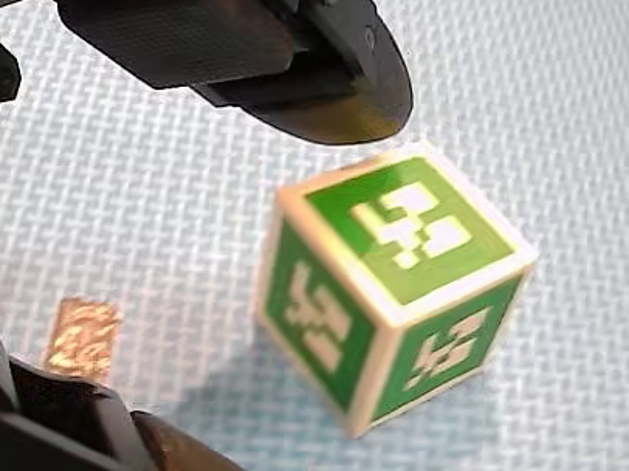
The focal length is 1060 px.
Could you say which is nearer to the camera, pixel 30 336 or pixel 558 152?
pixel 30 336

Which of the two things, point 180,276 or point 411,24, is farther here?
point 411,24

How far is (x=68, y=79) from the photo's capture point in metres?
0.25

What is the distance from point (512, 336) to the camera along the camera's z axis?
0.720ft

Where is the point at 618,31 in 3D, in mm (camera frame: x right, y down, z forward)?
(95, -64, 309)

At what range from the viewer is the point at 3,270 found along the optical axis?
20.8 cm

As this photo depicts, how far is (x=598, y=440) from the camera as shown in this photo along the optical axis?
205mm

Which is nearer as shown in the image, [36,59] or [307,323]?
[307,323]

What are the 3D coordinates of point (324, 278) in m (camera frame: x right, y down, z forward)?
(0.002, 0.007, 0.175)

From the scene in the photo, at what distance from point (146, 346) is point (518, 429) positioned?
0.244 feet

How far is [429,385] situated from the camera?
0.644 feet

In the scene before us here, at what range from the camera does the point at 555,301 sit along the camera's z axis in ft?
0.75

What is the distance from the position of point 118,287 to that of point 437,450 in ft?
0.23

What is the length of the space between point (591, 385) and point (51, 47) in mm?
153

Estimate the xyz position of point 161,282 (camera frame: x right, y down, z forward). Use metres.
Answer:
(-0.031, 0.010, 0.213)

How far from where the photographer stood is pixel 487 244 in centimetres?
17.8

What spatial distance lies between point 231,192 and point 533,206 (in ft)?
0.24

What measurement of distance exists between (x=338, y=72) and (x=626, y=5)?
211mm

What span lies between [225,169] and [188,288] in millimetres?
36

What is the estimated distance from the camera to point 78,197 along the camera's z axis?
22.5 cm

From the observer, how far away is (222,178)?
23.6 cm
